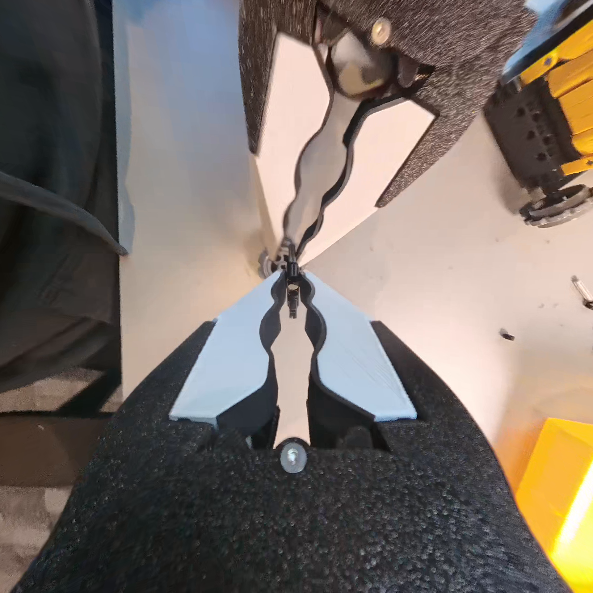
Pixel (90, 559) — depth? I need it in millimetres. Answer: Estimated at 39 mm.
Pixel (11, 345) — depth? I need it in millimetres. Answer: Estimated at 170 mm.
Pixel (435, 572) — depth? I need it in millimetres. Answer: Estimated at 38 mm.
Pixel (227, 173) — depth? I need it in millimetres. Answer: Estimated at 192 mm.
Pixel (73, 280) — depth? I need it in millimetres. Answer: Estimated at 179 mm.
